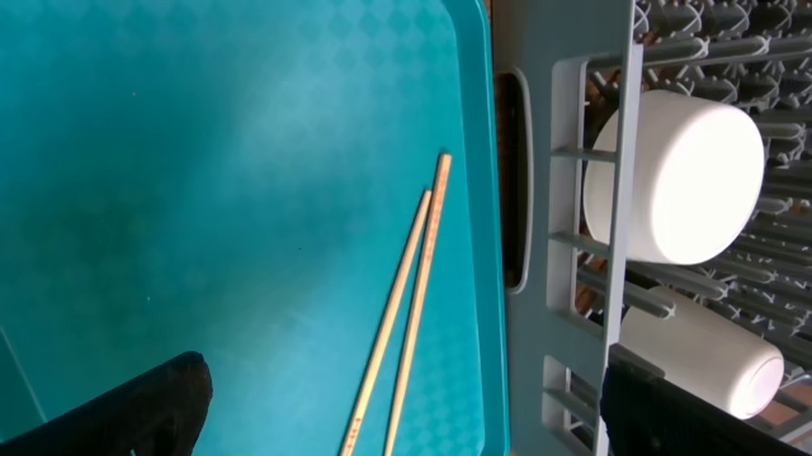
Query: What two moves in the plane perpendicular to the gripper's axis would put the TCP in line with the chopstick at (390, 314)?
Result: Left: 1.2 centimetres, down: 10.8 centimetres.
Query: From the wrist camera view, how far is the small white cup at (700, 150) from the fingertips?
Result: 22.8 centimetres.
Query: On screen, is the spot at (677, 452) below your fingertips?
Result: Yes.
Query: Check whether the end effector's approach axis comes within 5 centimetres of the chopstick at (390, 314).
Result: No.
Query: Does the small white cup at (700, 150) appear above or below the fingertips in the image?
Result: Above.
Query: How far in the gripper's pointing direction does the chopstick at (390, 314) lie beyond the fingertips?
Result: 16.1 centimetres.
